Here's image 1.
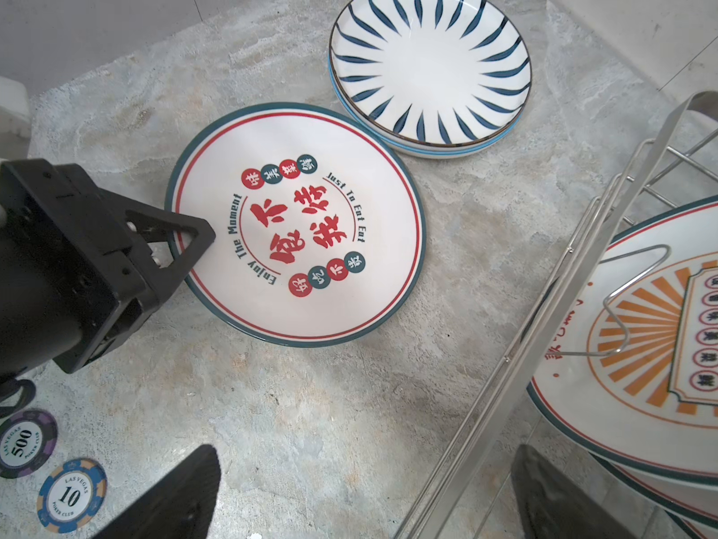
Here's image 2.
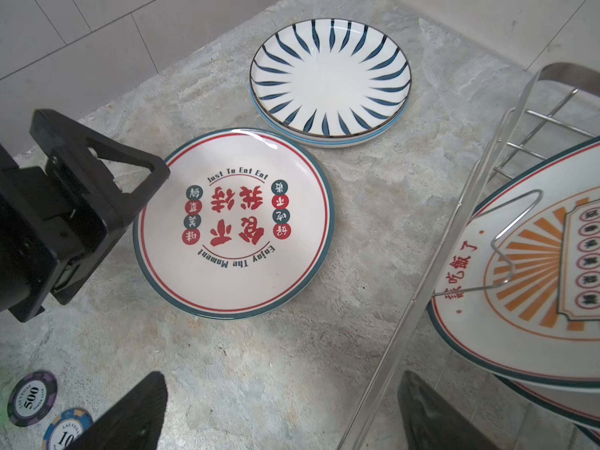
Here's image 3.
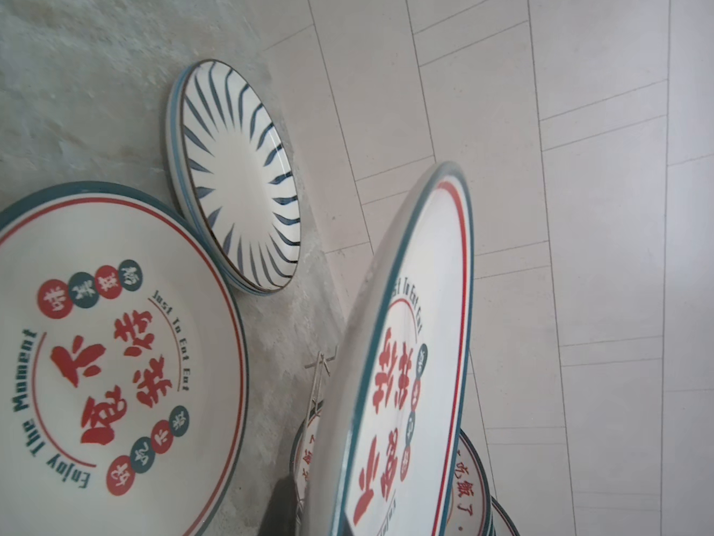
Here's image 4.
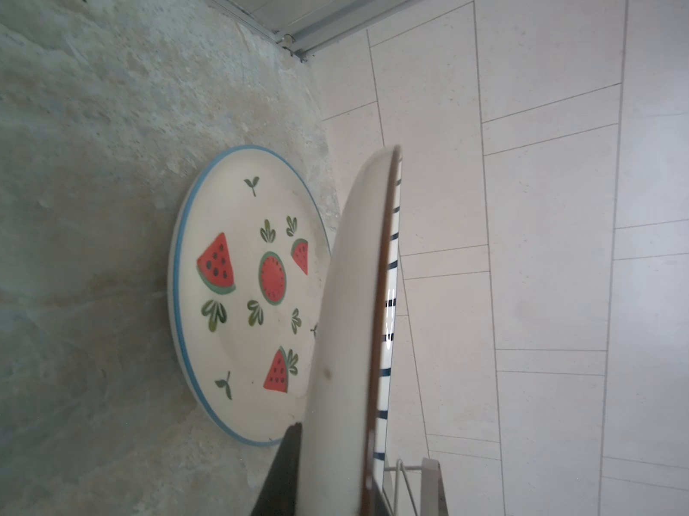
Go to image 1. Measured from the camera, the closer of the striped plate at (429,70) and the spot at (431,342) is the spot at (431,342).
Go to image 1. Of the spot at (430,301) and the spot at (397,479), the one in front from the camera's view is the spot at (397,479).
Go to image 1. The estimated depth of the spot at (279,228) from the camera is 25.9 centimeters.
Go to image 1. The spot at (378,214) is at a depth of 27.3 centimeters.
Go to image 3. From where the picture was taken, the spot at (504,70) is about 52.6 centimeters away.
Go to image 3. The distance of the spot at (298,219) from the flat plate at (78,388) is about 30.5 centimeters.
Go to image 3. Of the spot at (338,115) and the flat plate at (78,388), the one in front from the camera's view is the flat plate at (78,388).
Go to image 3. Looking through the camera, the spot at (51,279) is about 15.5 centimeters away.
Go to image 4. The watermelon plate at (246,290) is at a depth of 19.5 centimeters.
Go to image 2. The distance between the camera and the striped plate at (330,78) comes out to 35.4 centimeters.
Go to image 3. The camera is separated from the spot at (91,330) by 17.2 centimeters.
